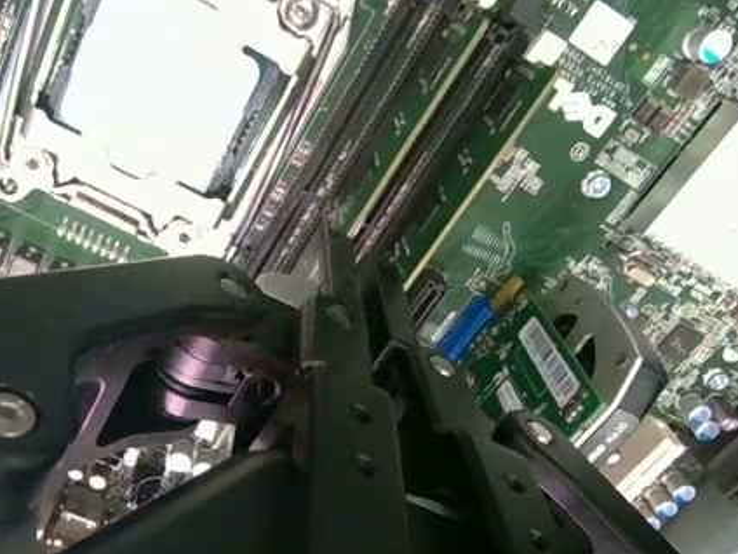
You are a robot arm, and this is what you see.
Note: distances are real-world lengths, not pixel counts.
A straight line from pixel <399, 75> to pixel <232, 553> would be 14 centimeters long.
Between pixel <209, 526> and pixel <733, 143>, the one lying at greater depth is pixel <733, 143>.
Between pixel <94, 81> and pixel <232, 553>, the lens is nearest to pixel <232, 553>.
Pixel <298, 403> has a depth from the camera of 10 centimeters.
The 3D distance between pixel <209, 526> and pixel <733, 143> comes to 18 centimeters.
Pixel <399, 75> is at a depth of 19 centimeters.
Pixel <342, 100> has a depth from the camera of 19 centimeters.
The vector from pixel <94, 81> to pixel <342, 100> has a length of 6 centimeters.
